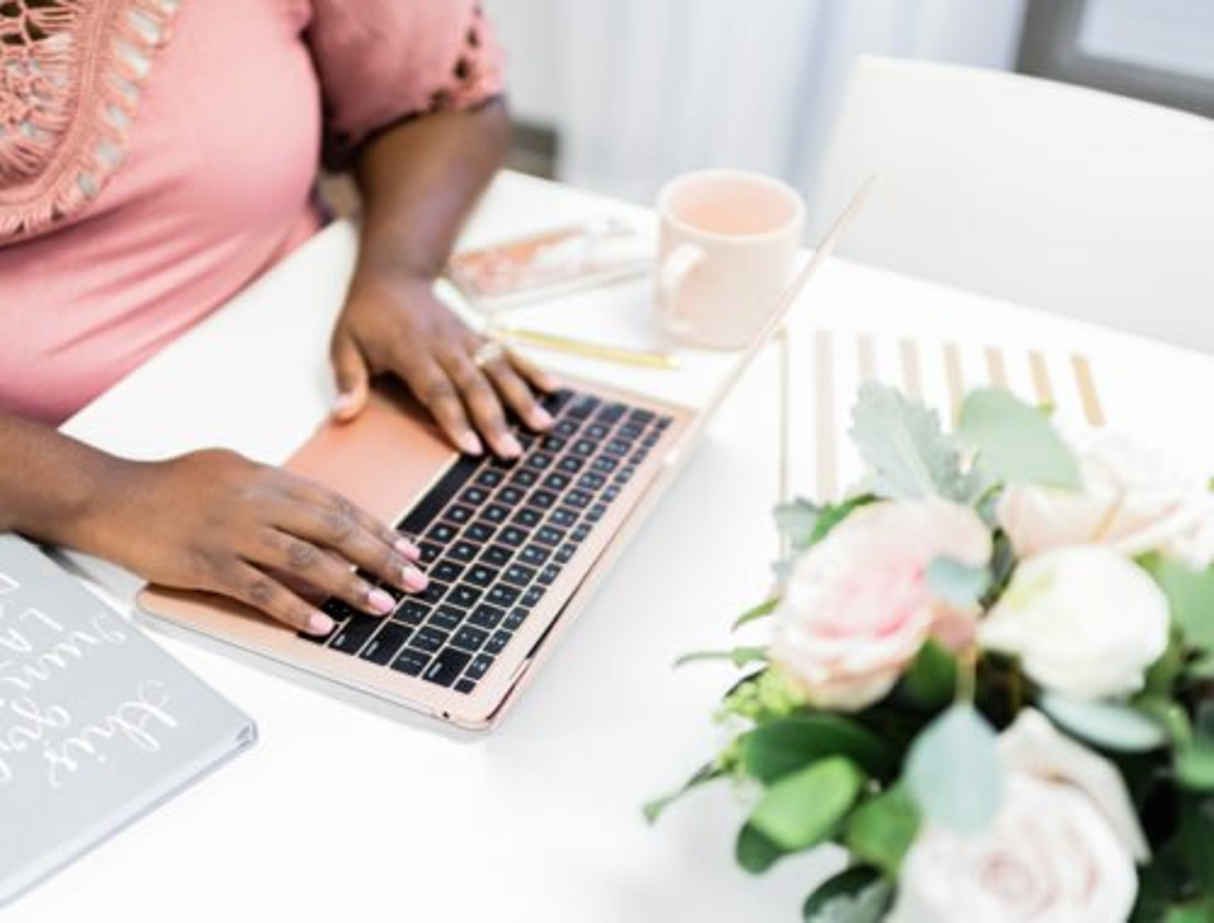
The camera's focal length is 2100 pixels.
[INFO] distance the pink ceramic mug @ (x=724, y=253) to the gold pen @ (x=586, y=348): 104 mm
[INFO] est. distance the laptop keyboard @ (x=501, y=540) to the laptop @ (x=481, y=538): 10 mm
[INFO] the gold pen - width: 9 mm
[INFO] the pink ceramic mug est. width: 77 mm
